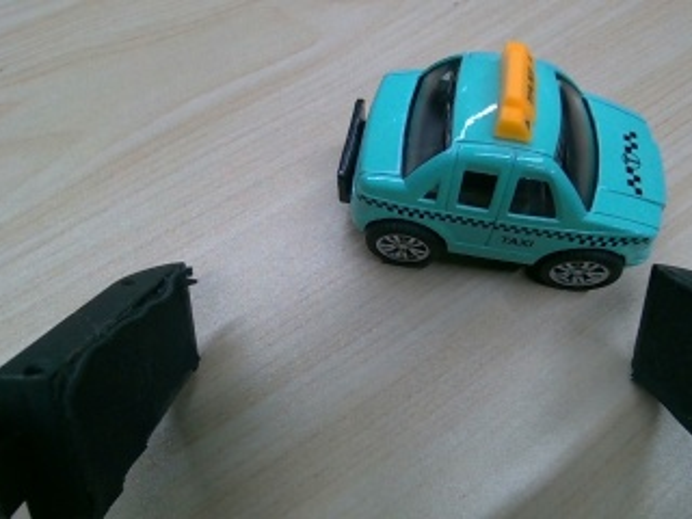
Input: How far do you reckon pixel x=126, y=379 is from the turquoise toy taxi at x=502, y=171?
Output: 2.8 inches.
Input: in the picture how much farther away pixel x=143, y=232 is than pixel x=626, y=362
Output: 0.8 inches.
Input: How far does the camera sit from the turquoise toy taxi at x=502, y=171?
Output: 3.3 inches.
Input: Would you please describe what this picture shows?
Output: A small turquoise toy taxi sits on a pale wood-grain surface, with the black fingers of a gripper visible at the left and right edges.
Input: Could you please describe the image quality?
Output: Slightly soft and grainy, but clear enough.
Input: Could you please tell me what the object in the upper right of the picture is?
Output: It is a turquoise toy taxi with an orange sign on its roof.
